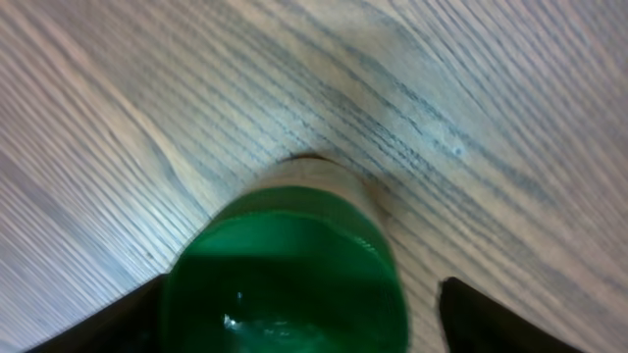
jaw alignment to the green lid @ (x=282, y=283)	Left by 6 mm, then up by 20 mm
